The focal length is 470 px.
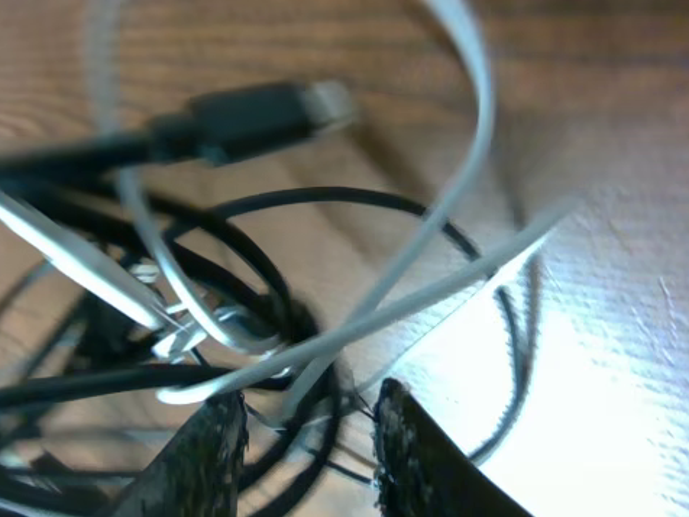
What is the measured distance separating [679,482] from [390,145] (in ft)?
0.539

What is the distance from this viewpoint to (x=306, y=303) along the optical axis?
25.2cm

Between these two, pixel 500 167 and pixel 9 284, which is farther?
pixel 9 284

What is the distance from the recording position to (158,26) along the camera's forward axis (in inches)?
10.35

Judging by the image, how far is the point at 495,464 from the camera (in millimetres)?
215

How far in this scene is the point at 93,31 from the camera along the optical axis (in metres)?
0.297

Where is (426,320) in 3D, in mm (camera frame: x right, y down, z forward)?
(36, 28, 216)

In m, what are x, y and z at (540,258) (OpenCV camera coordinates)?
(0.073, 0.000, 0.183)

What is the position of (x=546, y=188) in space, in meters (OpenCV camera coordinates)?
(0.072, -0.025, 0.176)

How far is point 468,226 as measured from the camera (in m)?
0.195

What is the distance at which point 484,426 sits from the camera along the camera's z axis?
213 millimetres

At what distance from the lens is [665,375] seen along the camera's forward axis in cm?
17.1

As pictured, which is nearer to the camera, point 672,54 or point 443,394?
point 672,54

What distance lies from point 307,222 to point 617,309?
0.137m

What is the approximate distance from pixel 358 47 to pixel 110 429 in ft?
1.339

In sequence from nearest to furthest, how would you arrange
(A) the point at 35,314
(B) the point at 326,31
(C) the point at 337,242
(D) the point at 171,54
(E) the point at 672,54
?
(E) the point at 672,54 → (B) the point at 326,31 → (C) the point at 337,242 → (D) the point at 171,54 → (A) the point at 35,314

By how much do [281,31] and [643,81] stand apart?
0.486 feet

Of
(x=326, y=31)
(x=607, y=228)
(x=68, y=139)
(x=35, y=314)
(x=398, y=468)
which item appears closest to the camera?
(x=398, y=468)

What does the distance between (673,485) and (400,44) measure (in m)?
0.193

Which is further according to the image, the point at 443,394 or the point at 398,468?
the point at 443,394

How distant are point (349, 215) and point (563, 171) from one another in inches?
3.61

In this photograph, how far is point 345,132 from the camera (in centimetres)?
21.5

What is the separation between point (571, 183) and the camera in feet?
0.563
